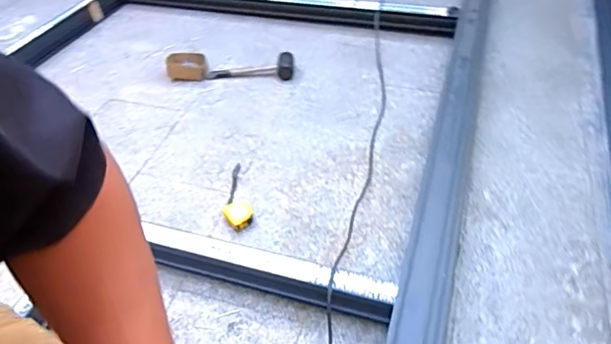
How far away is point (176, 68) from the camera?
5.519 feet

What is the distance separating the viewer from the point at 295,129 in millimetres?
1451

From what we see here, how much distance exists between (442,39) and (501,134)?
52.4cm

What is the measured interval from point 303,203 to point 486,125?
0.609 meters

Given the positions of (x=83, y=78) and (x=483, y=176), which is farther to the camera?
(x=83, y=78)

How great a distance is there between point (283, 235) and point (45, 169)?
941 mm

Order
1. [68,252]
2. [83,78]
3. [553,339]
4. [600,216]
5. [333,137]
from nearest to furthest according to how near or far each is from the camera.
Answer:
[68,252] → [553,339] → [600,216] → [333,137] → [83,78]

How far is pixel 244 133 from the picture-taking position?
144.2 cm

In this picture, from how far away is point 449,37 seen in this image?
175.5 cm

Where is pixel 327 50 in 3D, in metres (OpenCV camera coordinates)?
(0.081, -0.457, 1.780)

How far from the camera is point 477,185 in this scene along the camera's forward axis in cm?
125.9

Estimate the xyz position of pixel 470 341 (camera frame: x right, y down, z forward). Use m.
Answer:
(0.336, 0.344, 0.966)

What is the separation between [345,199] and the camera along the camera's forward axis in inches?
48.91

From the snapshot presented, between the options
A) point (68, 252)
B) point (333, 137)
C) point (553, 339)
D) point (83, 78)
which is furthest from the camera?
point (83, 78)

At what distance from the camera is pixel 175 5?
2034 mm

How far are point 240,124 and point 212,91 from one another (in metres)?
0.220

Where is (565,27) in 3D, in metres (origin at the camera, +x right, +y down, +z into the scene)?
(1.012, -0.562, 1.847)

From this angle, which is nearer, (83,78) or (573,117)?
(573,117)

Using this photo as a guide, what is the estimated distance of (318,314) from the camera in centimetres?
100.5

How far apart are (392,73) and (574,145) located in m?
0.609

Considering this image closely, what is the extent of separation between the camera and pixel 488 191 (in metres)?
1.246

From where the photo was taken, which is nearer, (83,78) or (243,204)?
(243,204)

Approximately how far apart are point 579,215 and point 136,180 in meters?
1.170
